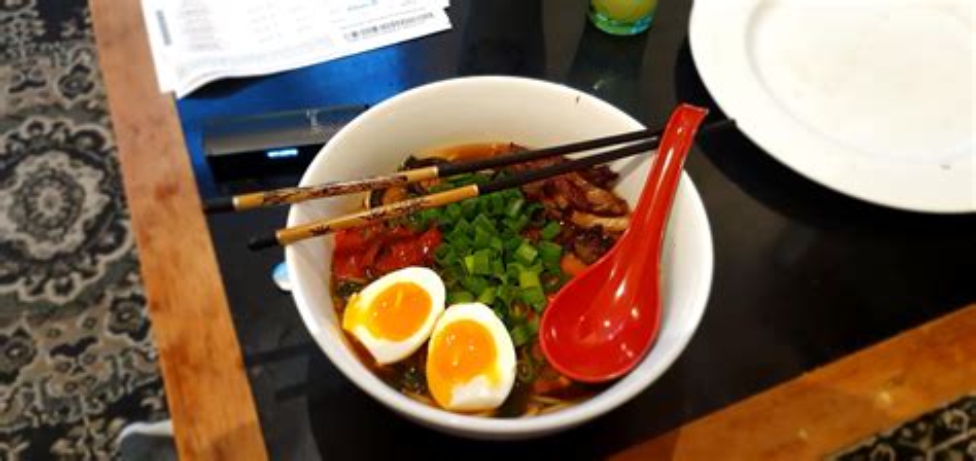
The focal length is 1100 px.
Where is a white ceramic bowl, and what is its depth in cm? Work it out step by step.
Location: (493, 126)
Edge pixels: (311, 167), (707, 291)
Size in the image = sqrt((707 - 311)^2 + (291 - 167)^2) = 415 px
True size ≈ 20.3 cm
Distance = focal length * true size / size in the image = 1100 * 20.3 / 415 = 53.8 cm
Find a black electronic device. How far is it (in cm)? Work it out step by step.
Location: (270, 140)
Edge pixels: (206, 157), (367, 108)
Size in the image = sqrt((367 - 206)^2 + (157 - 108)^2) = 168 px
True size ≈ 9.2 cm
Distance = focal length * true size / size in the image = 1100 * 9.2 / 168 = 60.2 cm
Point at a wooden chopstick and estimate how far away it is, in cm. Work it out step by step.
Location: (458, 194)
Edge pixels: (248, 243), (734, 124)
Size in the image = sqrt((734 - 248)^2 + (243 - 124)^2) = 500 px
True size ≈ 21.6 cm
Distance = focal length * true size / size in the image = 1100 * 21.6 / 500 = 47.5 cm
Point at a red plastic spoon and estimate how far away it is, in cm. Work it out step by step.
Location: (620, 278)
Edge pixels: (577, 379), (699, 108)
Size in the image = sqrt((699 - 577)^2 + (379 - 108)^2) = 297 px
True size ≈ 14.0 cm
Distance = focal length * true size / size in the image = 1100 * 14.0 / 297 = 51.9 cm
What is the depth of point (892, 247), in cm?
62.3
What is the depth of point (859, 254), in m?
0.619
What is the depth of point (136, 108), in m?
0.639
